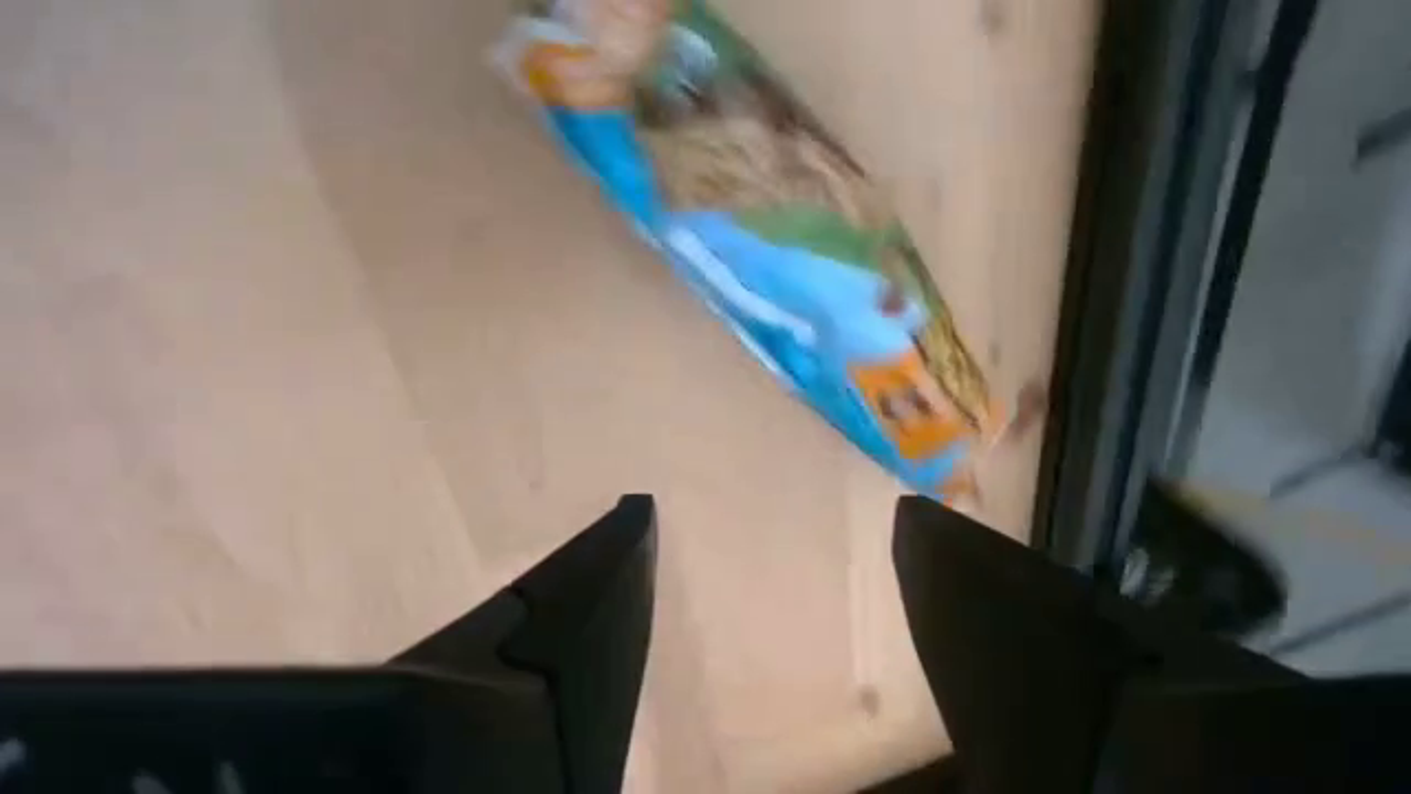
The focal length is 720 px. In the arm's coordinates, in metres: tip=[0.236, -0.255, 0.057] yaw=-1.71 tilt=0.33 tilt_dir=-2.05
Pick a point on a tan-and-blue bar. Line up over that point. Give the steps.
Tan-and-blue bar: at (750, 243)
Where the gripper would land: (674, 369)
Offset right in the picture: about 0.012 m
Offset up in the picture: about 0.031 m
Picture right, in the arm's axes = (cos(yaw), sin(yaw)) = (cos(-1.71), sin(-1.71)) = (-0.139, -0.990)
Picture up, in the arm's axes = (-sin(yaw), cos(yaw)) = (0.990, -0.139)
Move = offset right * picture right + offset up * picture up = 0.012 * (-0.139, -0.990) + 0.031 * (0.990, -0.139) = (0.029, -0.016) m
Target = tip + move = (0.236, -0.255) + (0.029, -0.016) = (0.265, -0.271) m
Length of the move = sqrt(0.029^2 + (-0.016)^2) = 0.033 m
Lined up to begin with (within 0.02 m)? 0.033 >= 0.02, so no
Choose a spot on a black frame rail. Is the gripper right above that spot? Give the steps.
Black frame rail: at (1147, 263)
Where the gripper would land: (674, 369)
Offset right in the picture: about 0.109 m
Offset up in the picture: about 0.019 m
Picture right, in the arm's axes = (cos(yaw), sin(yaw)) = (cos(-1.71), sin(-1.71)) = (-0.139, -0.990)
Picture up, in the arm's axes = (-sin(yaw), cos(yaw)) = (0.990, -0.139)
Move = offset right * picture right + offset up * picture up = 0.109 * (-0.139, -0.990) + 0.019 * (0.990, -0.139) = (0.004, -0.111) m
Target = tip + move = (0.236, -0.255) + (0.004, -0.111) = (0.240, -0.366) m
Length of the move = sqrt(0.004^2 + (-0.111)^2) = 0.111 m
Lined up (within 0.02 m)? 0.111 >= 0.02, so no
